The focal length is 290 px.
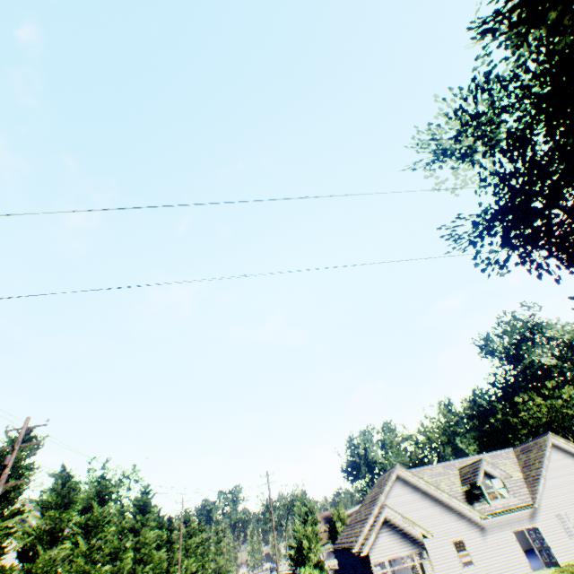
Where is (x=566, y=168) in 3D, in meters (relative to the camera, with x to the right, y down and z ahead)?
(5.56, -2.36, 5.71)

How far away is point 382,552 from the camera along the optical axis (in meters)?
20.0

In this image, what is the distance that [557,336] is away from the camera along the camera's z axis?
6700cm

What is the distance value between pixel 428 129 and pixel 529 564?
100 feet

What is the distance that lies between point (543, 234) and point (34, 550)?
29617mm

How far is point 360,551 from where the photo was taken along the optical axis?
19.9m

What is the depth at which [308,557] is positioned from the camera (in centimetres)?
4159

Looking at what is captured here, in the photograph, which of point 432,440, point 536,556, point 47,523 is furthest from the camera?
point 432,440

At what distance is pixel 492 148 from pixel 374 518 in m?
25.4

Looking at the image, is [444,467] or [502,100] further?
[444,467]

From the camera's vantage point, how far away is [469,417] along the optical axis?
74.3 m

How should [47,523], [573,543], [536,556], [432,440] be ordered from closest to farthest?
[47,523]
[573,543]
[536,556]
[432,440]

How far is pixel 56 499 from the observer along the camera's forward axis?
19312mm

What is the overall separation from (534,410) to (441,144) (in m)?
64.8

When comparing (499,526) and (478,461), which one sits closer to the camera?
(499,526)

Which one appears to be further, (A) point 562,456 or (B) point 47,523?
(A) point 562,456

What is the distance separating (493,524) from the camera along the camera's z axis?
2211cm

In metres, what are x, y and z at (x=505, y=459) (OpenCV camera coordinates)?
(21.83, 17.26, 28.69)

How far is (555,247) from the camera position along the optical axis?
6.54 m

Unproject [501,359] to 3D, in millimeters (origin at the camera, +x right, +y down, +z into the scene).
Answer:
(54636, 18364, 73000)

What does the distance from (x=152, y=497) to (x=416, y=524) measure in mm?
29370

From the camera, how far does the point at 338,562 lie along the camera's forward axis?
27219mm

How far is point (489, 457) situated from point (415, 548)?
14.8 meters
